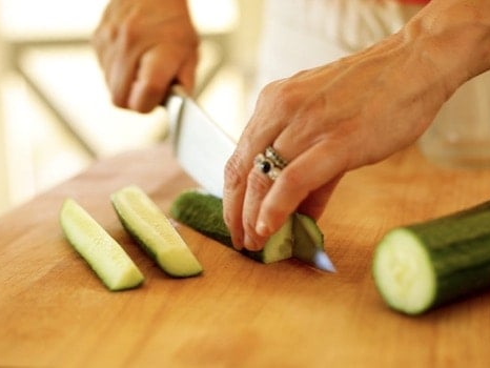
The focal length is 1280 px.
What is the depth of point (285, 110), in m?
0.773
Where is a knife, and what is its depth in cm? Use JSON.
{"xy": [213, 157], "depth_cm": 90.6}
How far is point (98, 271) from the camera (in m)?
0.798
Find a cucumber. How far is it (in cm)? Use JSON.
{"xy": [276, 246], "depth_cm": 81.5}
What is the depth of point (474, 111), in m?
1.076
